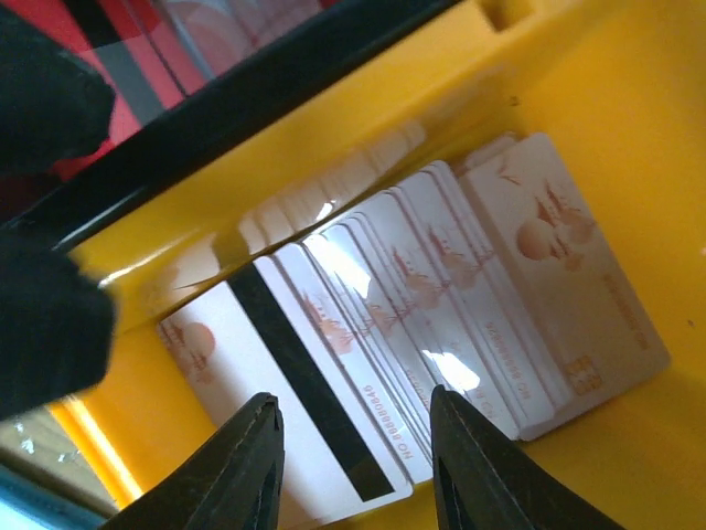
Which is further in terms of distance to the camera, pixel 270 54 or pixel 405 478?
pixel 405 478

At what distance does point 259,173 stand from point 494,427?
58 millimetres

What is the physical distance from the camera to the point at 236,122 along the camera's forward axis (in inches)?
2.76

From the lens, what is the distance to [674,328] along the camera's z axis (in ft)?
0.41

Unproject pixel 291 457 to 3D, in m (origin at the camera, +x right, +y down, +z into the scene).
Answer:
(-0.021, 0.063, 0.143)

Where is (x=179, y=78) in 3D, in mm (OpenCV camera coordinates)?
(-55, -58, 133)

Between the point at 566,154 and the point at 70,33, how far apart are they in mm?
158

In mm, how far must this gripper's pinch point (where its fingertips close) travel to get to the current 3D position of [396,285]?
47

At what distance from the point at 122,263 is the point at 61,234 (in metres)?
0.01

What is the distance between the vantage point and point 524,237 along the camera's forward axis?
0.13m

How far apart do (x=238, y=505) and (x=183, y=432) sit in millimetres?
74

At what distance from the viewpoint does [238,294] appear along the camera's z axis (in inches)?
5.37

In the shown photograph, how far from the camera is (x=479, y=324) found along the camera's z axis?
0.13 meters

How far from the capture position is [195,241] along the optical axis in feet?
0.25

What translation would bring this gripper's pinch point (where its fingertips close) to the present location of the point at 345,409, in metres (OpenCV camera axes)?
(-0.003, 0.012, 0.042)

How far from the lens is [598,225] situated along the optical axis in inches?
5.20

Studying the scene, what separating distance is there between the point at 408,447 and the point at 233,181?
0.344ft

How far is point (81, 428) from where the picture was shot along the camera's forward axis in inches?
4.42

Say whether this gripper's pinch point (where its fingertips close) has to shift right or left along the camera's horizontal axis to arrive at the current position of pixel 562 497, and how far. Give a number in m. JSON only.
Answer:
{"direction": "right", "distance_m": 0.026}

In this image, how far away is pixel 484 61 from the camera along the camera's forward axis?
68 millimetres

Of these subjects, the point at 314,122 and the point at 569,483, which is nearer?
the point at 314,122

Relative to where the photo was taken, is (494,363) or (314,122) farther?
(494,363)

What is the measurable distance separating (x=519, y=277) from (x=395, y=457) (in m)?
0.07

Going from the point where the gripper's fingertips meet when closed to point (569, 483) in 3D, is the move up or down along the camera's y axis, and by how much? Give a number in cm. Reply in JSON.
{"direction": "down", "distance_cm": 3.1}

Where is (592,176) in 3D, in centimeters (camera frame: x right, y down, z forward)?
(7.0, -2.7, 12.6)
